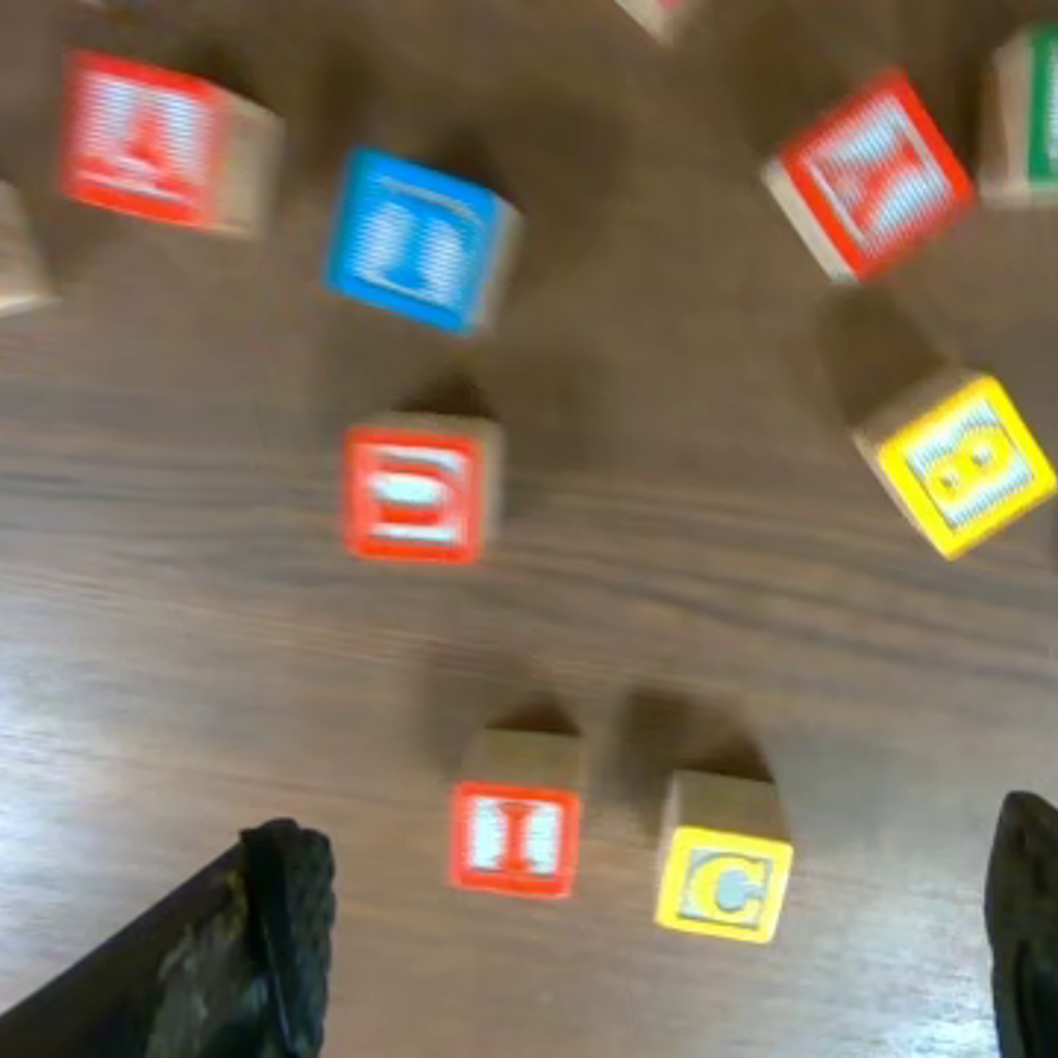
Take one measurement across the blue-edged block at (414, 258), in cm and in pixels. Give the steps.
Real size ≈ 3.0 cm
Edge pixels: (397, 310), (443, 174)
Size in pixels = √((443 − 397)² + (310 − 174)²) = 144 px
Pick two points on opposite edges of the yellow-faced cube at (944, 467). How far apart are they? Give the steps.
Real size ≈ 3.2 cm
Edge pixels: (897, 499), (1019, 417)
Size in pixels = √((1019 − 897)² + (499 − 417)²) = 147 px
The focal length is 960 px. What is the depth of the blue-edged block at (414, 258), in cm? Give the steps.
Depth = focal length × real size / size in pixels = 960 × 3.0 / 144 = 20.0 cm
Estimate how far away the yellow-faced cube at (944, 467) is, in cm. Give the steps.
Depth = focal length × real size / size in pixels = 960 × 3.2 / 147 = 20.9 cm
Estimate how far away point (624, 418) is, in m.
0.24
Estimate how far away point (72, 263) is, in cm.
23.9
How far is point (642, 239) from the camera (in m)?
0.23
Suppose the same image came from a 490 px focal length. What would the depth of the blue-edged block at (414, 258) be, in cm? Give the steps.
Depth = focal length × real size / size in pixels = 490 × 3.0 / 144 = 10.2 cm
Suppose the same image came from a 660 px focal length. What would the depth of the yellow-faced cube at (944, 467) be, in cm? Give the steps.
Depth = focal length × real size / size in pixels = 660 × 3.2 / 147 = 14.4 cm
